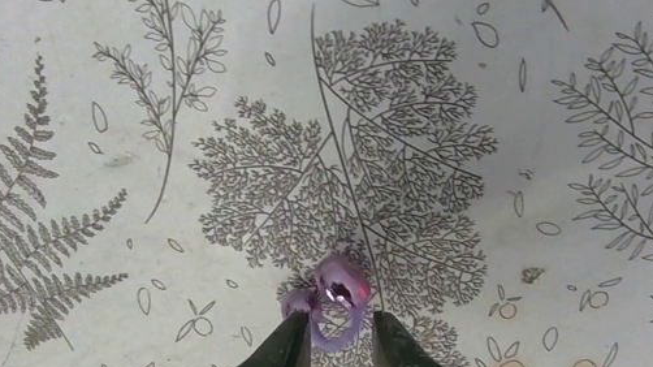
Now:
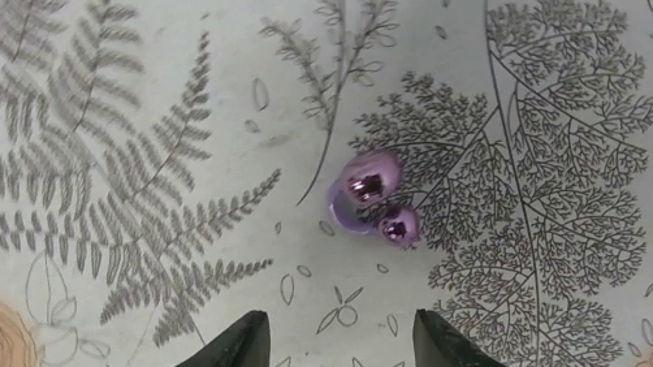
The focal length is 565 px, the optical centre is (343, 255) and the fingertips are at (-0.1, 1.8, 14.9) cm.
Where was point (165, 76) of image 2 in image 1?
[6, 98]
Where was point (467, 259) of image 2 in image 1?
[312, 277]
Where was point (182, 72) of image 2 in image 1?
[21, 94]
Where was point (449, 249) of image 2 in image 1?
[294, 267]
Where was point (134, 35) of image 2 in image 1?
out of view
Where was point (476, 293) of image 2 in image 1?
[324, 309]
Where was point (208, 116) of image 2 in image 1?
[51, 137]
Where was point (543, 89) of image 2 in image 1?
[375, 116]
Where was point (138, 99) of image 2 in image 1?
out of view
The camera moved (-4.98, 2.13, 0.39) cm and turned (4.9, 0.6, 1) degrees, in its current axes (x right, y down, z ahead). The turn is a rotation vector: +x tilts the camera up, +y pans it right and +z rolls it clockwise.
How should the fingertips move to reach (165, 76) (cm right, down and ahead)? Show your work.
In image 1: (6, 98)
Lens distortion: small
Without the rotation = (6, 98) rotated by (-4.9, -0.6, -1) degrees = (2, 154)
Parallax in x = 2 - 165 = -163 px
Pixels from centre = 2 - 343 = -341 px
Depth = (focal length · move right - pixels from centre · move ahead) / parallax = (565 · (-4.98) - (-341) · 0.39) / (-163) = (-2813.7 - (-132.99)) / (-163) = -2680.71 / (-163) = 16.4 cm
Right of the camera = (x - centre x) · depth / focal length = (165 - 343) · 16.4 / 565 = -5.2 cm
Down from the camera = (y - centre y) · depth / focal length = (76 - 255) · 16.4 / 565 = -5.2 cm
From the fingertips = (right, down, depth) - fingertips = (-5.2, -5.2, 16.4) - (-0.1, 1.8, 14.9) = (-5.1, -7.0, 1.5) cm
Between the fingers? no
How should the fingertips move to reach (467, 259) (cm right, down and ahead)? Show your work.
In image 1: (312, 277)
Lens distortion: small
Without the rotation = (312, 277) rotated by (-4.9, -0.6, -1) degrees = (307, 326)
Parallax in x = 307 - 467 = -160 px
Pixels from centre = 307 - 343 = -36 px
Depth = (focal length · move right - pixels from centre · move ahead) / parallax = (565 · (-4.98) - (-36) · 0.39) / (-160) = (-2813.7 - (-14.04)) / (-160) = -2799.66 / (-160) = 17.5 cm
Right of the camera = (x - centre x) · depth / focal length = (467 - 343) · 17.5 / 565 = 3.8 cm
Down from the camera = (y - centre y) · depth / focal length = (259 - 255) · 17.5 / 565 = 0.1 cm
From the fingertips = (right, down, depth) - fingertips = (3.8, 0.1, 17.5) - (-0.1, 1.8, 14.9) = (3.9, -1.7, 2.6) cm
Between the fingers? no
